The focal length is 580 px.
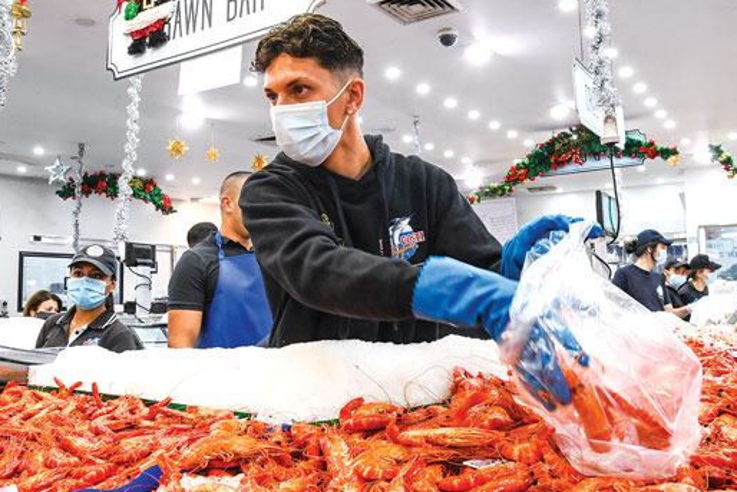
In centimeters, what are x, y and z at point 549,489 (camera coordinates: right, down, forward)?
(26, 35, 87)

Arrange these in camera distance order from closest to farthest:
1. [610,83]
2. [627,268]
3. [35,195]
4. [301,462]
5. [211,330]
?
1. [301,462]
2. [211,330]
3. [610,83]
4. [627,268]
5. [35,195]

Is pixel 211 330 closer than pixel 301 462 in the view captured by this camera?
No

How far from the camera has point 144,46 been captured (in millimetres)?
2788

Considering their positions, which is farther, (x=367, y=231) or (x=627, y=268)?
(x=627, y=268)

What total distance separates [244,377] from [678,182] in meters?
17.3

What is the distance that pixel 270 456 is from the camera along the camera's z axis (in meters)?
1.02

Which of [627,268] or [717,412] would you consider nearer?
[717,412]

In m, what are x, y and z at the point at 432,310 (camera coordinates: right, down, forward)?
(0.11, 0.11, 1.03)

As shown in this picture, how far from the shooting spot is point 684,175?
1506cm

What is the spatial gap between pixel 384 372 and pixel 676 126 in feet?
38.0

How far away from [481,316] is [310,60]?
84cm

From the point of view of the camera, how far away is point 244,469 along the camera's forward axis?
986 millimetres

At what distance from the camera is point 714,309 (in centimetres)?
598

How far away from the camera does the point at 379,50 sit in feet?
23.5

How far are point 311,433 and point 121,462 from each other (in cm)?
36

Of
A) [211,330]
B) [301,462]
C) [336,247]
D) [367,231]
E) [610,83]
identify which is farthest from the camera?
[610,83]

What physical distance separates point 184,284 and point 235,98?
6.18 m

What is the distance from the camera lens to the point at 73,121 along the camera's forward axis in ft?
31.0

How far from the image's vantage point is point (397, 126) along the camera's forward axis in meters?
10.7

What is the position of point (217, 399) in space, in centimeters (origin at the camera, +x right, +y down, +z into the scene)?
(-36, 37, 139)

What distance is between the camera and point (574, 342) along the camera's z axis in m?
0.86

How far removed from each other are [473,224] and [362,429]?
0.78m
